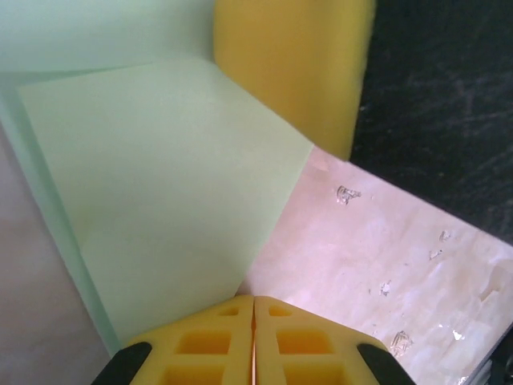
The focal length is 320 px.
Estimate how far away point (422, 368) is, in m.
0.179
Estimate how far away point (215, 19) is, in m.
0.067
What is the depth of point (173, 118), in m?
0.068
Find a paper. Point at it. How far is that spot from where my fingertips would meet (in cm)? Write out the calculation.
Where the fingertips would meet: at (254, 310), depth ≈ 9.4 cm
Paper: at (175, 172), depth ≈ 7.2 cm
Ahead = object depth - fingertip depth = 7.2 - 9.4 = -2.2 cm
Right of the fingertips ≈ -1.8 cm
Down from the fingertips ≈ -4.0 cm
Total distance = sqrt(ahead^2 + right^2 + down^2) = sqrt((-2.2)^2 + (-1.8)^2 + (-4.0)^2) = 4.9 cm
